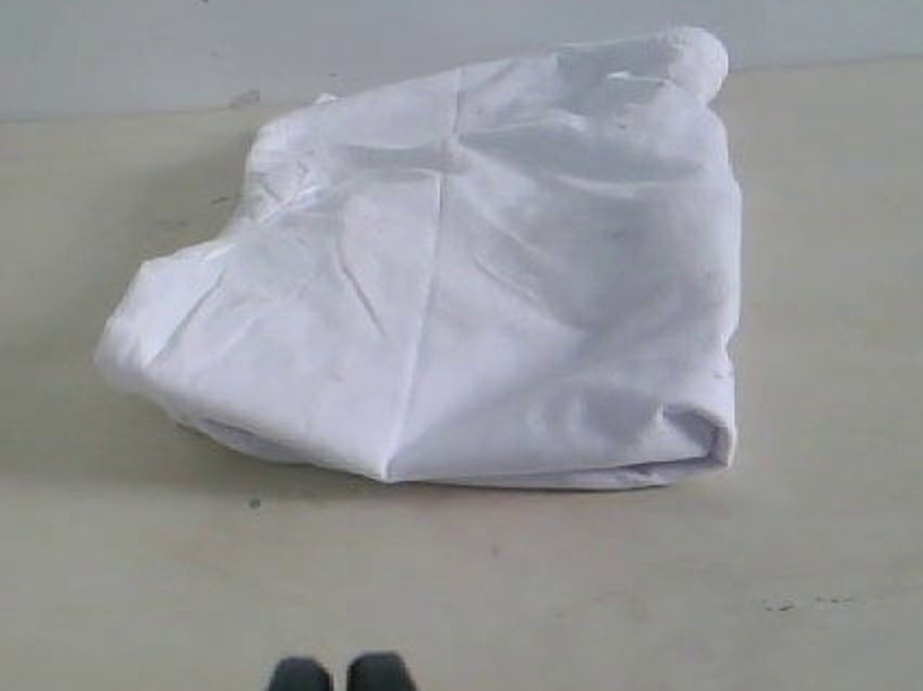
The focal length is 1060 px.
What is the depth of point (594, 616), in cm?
32.2
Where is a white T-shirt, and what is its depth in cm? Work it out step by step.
Pixel: (466, 274)
Opposite edges: (154, 258), (739, 258)
Apparent span = 739 - 154 = 585 px
True span ≈ 21.4 cm
Distance = focal length × true span / apparent span = 1060 × 21.4 / 585 = 38.8 cm
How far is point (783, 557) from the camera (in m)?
0.329
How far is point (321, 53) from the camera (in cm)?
63.9
